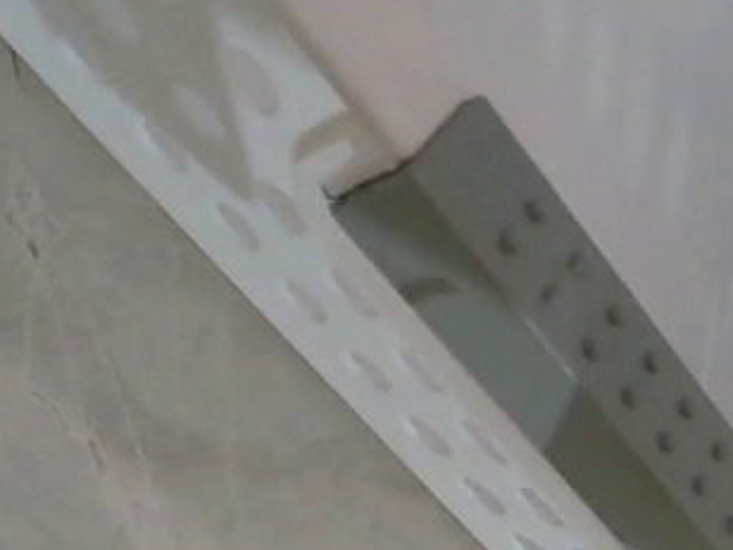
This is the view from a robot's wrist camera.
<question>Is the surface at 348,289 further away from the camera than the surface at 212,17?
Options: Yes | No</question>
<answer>Yes</answer>
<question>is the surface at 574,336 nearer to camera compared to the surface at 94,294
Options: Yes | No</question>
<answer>Yes</answer>
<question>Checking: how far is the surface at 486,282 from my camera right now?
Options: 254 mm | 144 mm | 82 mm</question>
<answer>82 mm</answer>
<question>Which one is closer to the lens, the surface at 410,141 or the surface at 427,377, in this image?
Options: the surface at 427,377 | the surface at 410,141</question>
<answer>the surface at 410,141</answer>
